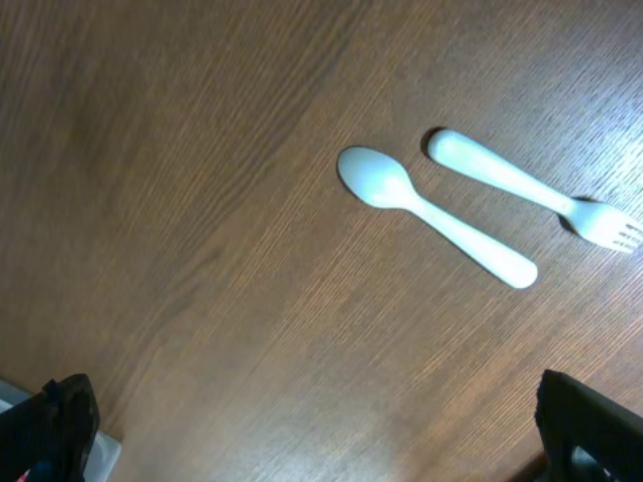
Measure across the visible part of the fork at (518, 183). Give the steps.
Real span ~ 15.7 cm
Opposite edges: (429, 141), (639, 242)
Apparent span = sqrt((639 - 429)**2 + (242 - 141)**2) = 233 px
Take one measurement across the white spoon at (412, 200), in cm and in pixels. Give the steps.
Real span ~ 16.0 cm
Opposite edges: (339, 157), (537, 275)
Apparent span = sqrt((537 - 339)**2 + (275 - 157)**2) = 230 px
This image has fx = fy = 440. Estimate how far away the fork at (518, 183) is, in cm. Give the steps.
Depth = focal length * real span / apparent span = 440 * 15.7 / 233 = 29.6 cm
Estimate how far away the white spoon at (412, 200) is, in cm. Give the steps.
Depth = focal length * real span / apparent span = 440 * 16.0 / 230 = 30.6 cm
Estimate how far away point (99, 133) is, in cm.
30.3
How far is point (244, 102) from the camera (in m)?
0.286
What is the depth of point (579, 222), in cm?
28.1
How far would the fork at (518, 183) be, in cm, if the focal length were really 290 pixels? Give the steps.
Depth = focal length * real span / apparent span = 290 * 15.7 / 233 = 19.5 cm
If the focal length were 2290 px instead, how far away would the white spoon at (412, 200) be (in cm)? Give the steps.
Depth = focal length * real span / apparent span = 2290 * 16.0 / 230 = 159.3 cm
